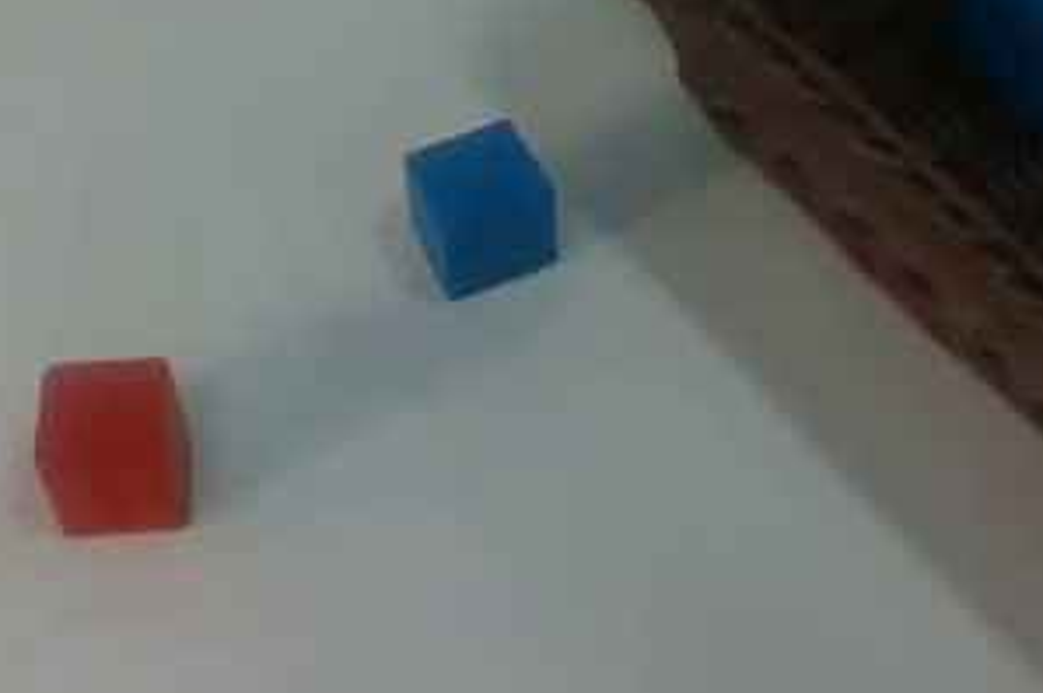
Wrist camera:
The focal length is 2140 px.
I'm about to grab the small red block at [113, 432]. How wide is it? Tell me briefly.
Around 34 millimetres, I'd say.

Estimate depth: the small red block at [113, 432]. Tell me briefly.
About 475 millimetres from the camera.

